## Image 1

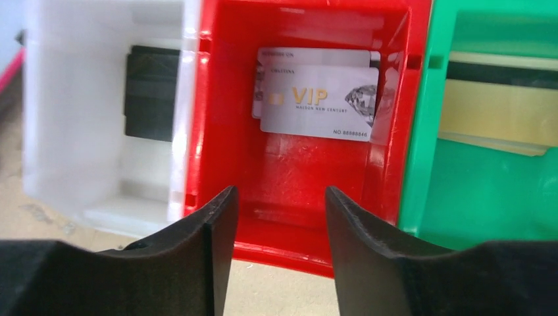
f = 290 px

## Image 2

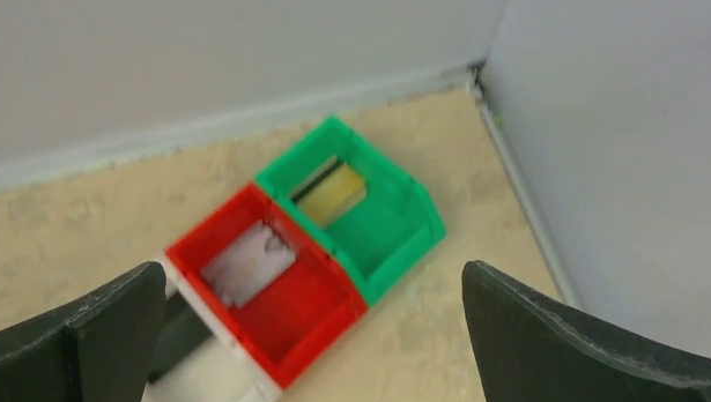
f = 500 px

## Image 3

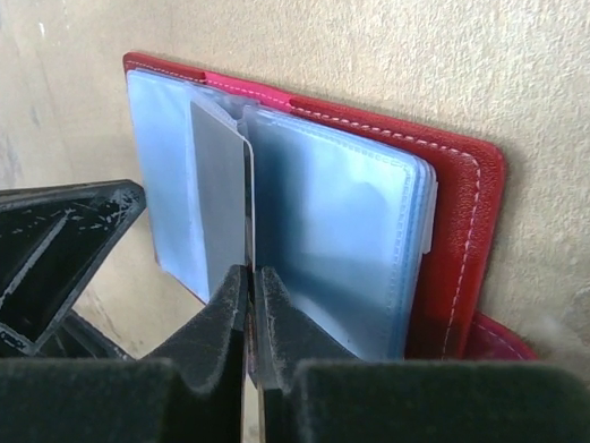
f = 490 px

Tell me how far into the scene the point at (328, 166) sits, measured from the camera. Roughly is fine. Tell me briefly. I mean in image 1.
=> The point at (328, 166) sits about 23 centimeters away.
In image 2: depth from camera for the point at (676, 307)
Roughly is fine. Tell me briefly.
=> The point at (676, 307) sits about 42 centimeters away.
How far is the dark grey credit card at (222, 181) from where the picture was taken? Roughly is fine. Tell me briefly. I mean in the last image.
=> Maybe 16 centimeters.
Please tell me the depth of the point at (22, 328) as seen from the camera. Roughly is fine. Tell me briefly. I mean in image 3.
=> Close to 19 centimeters.
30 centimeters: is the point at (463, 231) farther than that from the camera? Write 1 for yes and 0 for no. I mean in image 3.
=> 0
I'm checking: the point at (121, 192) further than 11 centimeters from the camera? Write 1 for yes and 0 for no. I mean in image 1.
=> 1
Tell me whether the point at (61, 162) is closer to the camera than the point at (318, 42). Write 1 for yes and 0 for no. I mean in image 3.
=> 0
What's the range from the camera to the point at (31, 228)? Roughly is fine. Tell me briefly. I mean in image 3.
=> 19 centimeters, roughly.
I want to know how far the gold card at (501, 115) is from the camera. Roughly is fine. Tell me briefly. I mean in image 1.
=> 20 centimeters, roughly.
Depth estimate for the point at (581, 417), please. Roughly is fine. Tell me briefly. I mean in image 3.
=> The depth is 3 centimeters.
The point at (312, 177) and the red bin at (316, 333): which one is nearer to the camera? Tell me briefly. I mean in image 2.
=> The red bin at (316, 333) sits closer.
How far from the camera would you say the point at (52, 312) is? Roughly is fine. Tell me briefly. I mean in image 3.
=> About 20 centimeters.
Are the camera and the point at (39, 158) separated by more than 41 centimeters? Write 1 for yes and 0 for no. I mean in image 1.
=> 0
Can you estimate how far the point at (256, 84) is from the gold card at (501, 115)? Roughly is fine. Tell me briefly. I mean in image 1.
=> That's roughly 18 centimeters.
